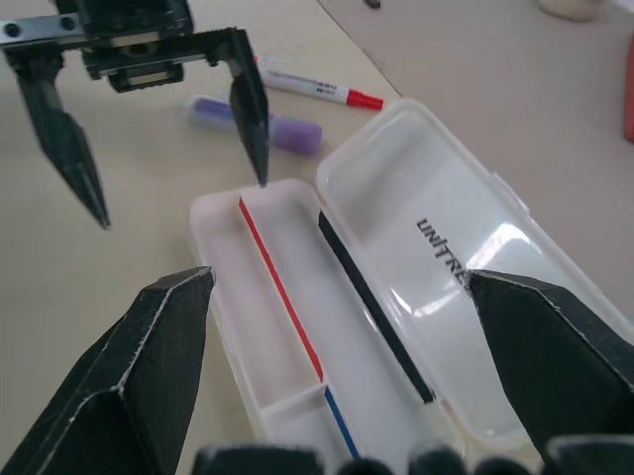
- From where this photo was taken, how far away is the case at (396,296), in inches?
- Maybe 9.1 in.
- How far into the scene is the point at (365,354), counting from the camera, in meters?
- Roughly 0.219 m.
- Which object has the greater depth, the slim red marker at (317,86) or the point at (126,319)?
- Farther: the slim red marker at (317,86)
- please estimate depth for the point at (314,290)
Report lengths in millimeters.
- Around 240 mm.
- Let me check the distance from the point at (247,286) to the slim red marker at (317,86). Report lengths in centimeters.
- It's about 20.6 cm.
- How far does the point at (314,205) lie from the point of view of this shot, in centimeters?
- Looks like 27.7 cm.
